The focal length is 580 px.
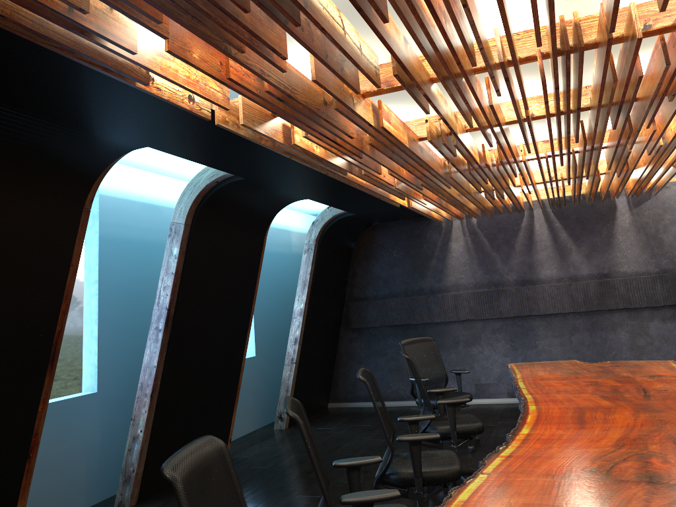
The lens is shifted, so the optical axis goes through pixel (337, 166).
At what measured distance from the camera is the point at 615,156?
6.14 metres

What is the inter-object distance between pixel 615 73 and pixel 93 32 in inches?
118

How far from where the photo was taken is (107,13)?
252cm

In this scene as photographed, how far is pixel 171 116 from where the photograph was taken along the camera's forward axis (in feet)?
12.8

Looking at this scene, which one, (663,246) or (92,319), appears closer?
(92,319)

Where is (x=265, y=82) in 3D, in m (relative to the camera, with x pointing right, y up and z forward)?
(-0.41, 0.47, 3.25)

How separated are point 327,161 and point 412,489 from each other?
2.55 meters

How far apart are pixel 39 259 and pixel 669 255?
328 inches

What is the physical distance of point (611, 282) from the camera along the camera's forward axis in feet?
28.8

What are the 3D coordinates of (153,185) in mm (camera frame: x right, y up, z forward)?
(-2356, -236, 7392)

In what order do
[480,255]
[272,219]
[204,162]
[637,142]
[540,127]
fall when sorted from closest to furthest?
[204,162] → [637,142] → [540,127] → [272,219] → [480,255]

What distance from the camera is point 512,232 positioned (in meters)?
9.46

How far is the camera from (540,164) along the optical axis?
5790mm

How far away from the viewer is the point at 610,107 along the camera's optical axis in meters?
4.14

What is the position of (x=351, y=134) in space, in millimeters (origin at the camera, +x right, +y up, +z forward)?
(100, 239, 4277)

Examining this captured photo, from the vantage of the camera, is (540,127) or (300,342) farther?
(300,342)

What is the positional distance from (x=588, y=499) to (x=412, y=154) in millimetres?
3085

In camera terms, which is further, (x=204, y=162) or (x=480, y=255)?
(x=480, y=255)

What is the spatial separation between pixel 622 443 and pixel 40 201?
413 centimetres

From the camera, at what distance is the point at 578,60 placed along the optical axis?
3.23 metres

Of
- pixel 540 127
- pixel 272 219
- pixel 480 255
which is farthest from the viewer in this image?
pixel 480 255

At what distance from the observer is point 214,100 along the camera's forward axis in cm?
336

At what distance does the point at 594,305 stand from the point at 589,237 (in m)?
1.03
